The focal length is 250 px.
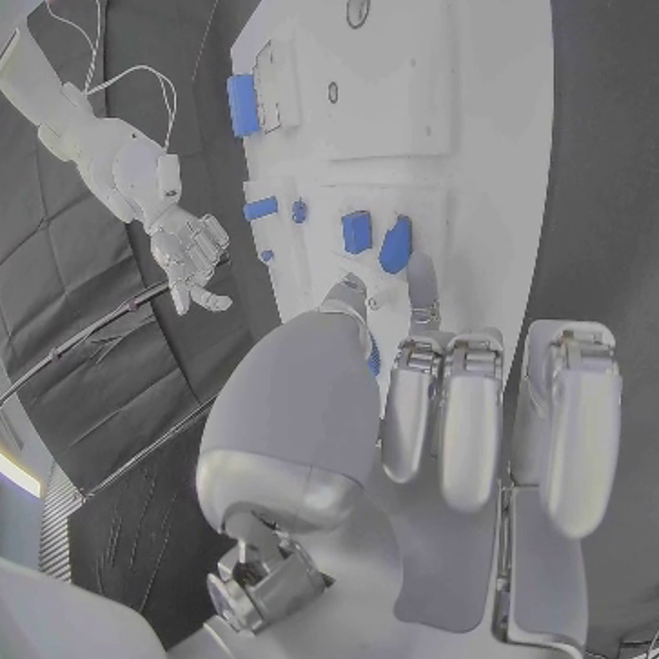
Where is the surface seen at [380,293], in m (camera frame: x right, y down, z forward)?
(0.038, -0.022, 0.185)

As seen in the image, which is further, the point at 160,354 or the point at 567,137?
the point at 160,354

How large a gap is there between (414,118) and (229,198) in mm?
500

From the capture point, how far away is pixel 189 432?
1.09 meters

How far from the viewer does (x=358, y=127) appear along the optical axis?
13.9cm

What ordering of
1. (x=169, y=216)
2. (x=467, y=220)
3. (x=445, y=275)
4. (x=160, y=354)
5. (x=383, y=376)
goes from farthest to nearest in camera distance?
(x=160, y=354), (x=169, y=216), (x=383, y=376), (x=445, y=275), (x=467, y=220)

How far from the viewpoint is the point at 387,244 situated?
13.5 cm

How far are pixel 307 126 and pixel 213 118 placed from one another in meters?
0.42

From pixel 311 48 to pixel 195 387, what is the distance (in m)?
1.32

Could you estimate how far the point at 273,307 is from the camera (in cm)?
48.2

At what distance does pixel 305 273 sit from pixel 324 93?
6.50 inches

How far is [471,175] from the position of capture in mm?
99

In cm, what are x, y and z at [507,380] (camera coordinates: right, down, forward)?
(10.9, 2.8, 12.6)

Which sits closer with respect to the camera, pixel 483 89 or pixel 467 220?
pixel 483 89

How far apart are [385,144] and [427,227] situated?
0.05 metres

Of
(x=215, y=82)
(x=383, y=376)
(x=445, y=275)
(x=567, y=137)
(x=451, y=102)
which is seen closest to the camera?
(x=567, y=137)

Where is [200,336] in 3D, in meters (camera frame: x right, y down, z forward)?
(-0.643, 0.036, 1.162)

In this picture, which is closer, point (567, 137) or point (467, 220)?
point (567, 137)

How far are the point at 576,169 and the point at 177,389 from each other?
142.6 cm

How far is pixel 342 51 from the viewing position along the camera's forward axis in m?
0.12

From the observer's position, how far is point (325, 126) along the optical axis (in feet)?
0.53

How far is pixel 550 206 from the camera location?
7.6cm

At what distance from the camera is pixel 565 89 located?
5.0cm
